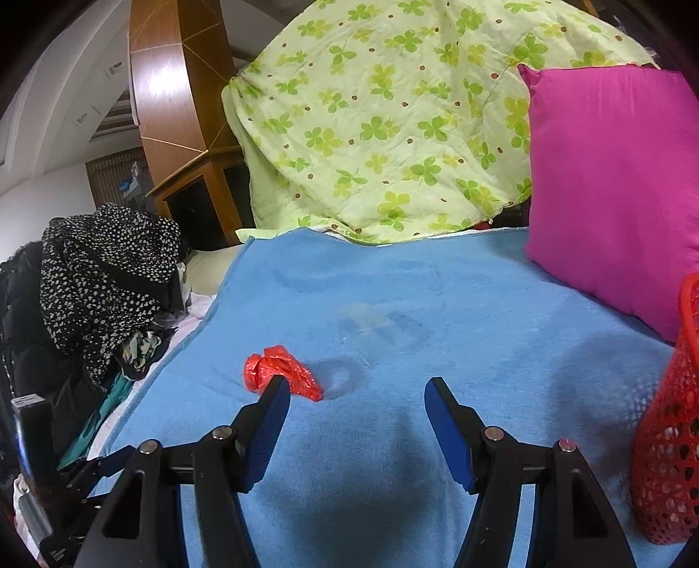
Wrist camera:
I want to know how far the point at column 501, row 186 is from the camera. Estimated at 0.659 meters.
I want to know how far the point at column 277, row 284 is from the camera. Estimated at 0.582 meters.
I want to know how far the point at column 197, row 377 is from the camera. Estimated at 0.387 meters.
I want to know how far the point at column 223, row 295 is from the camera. Estimated at 0.616 meters.
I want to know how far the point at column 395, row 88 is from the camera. Estimated at 0.684 meters.
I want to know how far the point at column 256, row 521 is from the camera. Estimated at 0.173 meters.
